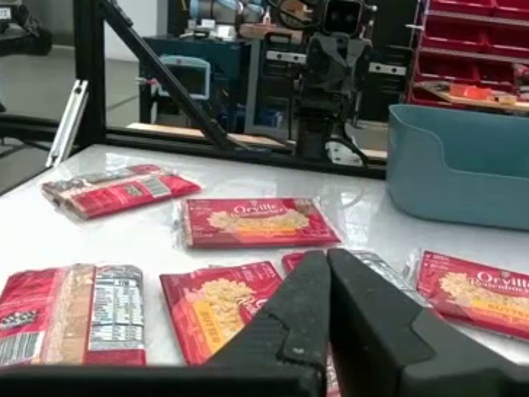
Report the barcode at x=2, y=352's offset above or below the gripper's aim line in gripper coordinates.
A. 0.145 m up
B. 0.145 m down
B. 0.145 m down

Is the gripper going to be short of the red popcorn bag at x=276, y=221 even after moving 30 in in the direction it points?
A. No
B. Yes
A. No

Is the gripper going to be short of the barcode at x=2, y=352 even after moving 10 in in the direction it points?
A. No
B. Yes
A. No

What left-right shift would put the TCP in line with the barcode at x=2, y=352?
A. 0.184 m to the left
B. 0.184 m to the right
A. 0.184 m to the left

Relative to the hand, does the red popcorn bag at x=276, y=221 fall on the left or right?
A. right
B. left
B. left

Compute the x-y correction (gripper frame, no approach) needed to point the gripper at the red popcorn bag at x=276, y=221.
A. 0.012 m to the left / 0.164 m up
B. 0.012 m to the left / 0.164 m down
B. 0.012 m to the left / 0.164 m down

